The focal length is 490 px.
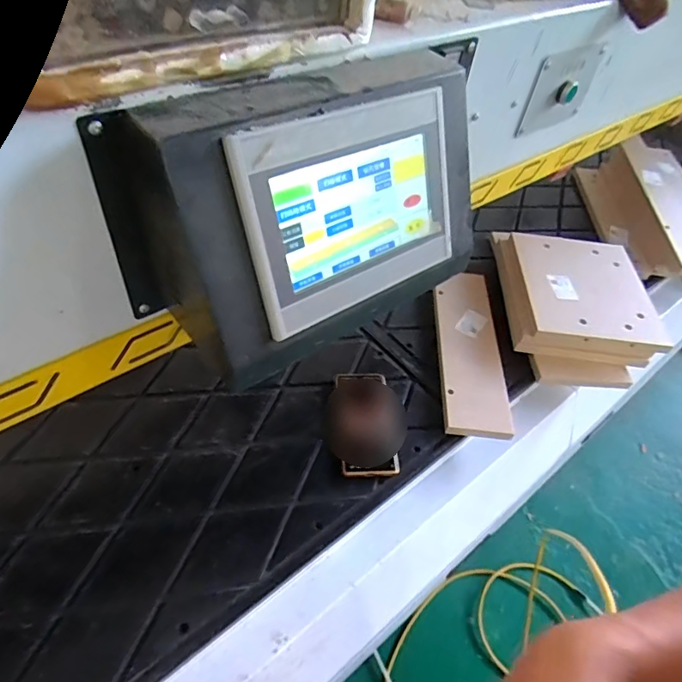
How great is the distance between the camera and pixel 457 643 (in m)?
1.316

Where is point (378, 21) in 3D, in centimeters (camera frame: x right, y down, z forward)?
(3.3, -28.1, 43.2)

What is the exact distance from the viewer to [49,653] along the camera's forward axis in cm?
49.2

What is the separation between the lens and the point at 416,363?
792mm

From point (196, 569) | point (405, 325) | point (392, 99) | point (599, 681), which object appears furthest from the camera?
point (405, 325)

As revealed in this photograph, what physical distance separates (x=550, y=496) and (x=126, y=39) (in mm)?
1667

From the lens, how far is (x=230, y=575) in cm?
56.5

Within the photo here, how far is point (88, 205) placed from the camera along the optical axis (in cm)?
34.1

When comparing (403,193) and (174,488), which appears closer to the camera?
(403,193)

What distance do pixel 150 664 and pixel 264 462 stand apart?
0.801ft

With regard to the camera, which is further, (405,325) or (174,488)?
(405,325)

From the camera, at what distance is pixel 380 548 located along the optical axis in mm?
637

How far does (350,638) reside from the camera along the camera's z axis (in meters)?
0.642

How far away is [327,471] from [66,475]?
0.329 m

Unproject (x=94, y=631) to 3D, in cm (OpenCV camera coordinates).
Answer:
(-25.5, 30.1, 50.9)

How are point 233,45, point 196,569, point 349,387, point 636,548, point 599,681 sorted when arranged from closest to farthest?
point 599,681, point 233,45, point 196,569, point 349,387, point 636,548

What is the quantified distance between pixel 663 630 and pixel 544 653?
7.4cm

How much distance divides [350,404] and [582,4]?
22.44 inches

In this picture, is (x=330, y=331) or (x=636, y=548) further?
(x=636, y=548)

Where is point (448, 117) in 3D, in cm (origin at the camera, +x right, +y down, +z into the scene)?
(9.1, -18.9, 41.6)

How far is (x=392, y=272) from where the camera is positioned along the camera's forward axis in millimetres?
433

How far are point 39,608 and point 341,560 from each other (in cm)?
33.5

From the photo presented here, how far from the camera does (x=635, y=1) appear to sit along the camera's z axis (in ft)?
2.011
